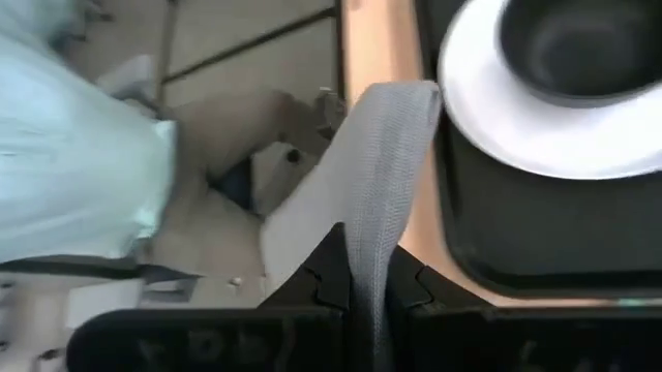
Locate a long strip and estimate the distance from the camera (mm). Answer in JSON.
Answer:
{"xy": [387, 145], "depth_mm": 92}

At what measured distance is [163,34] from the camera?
2412mm

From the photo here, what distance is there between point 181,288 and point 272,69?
1.179 meters

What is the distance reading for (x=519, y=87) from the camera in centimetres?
35.9

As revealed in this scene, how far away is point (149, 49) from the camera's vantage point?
2474 millimetres

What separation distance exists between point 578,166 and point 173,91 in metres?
2.348

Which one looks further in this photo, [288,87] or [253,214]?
[288,87]

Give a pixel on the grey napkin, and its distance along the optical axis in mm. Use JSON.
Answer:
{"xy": [368, 258], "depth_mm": 84}

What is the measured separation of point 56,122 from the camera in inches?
27.85

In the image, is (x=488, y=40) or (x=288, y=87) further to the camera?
(x=288, y=87)

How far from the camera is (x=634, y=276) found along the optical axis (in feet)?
0.907

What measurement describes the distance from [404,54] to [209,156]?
0.725 metres

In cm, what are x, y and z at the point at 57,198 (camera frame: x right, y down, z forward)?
(-59.3, 3.1, 72.7)

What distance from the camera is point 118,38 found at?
2.752 metres

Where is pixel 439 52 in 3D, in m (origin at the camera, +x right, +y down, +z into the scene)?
(0.134, -0.162, 0.409)

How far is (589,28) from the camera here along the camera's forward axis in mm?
323

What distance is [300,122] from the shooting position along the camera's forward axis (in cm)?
109.0

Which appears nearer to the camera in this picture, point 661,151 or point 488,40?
point 661,151

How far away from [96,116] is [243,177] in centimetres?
42.4
